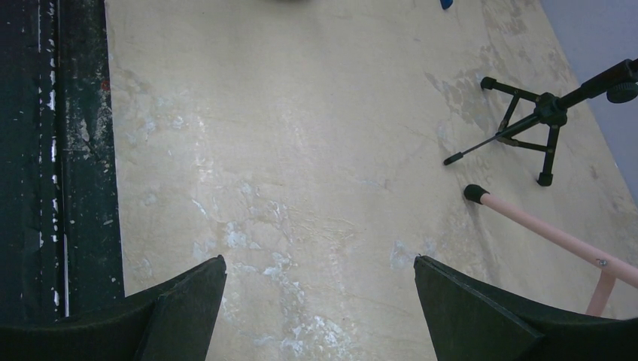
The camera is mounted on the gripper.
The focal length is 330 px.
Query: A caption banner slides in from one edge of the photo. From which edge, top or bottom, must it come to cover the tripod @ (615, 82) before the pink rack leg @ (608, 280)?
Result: Top
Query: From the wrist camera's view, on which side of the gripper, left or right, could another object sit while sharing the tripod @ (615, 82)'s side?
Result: Right
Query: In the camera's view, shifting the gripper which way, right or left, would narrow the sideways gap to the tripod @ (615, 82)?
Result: Right
